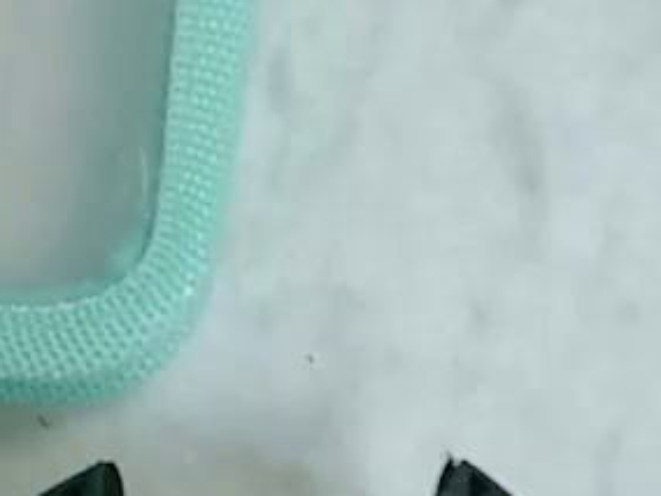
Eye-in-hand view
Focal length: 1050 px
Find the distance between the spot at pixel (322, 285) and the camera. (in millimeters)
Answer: 165 mm
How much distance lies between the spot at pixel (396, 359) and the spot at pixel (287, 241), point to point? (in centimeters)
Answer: 2.5 cm
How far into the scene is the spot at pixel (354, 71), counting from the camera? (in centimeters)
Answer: 17.5 cm
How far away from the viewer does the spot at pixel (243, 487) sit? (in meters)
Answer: 0.155 m
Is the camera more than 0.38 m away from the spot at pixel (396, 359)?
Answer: nope
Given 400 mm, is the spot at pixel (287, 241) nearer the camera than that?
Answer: yep
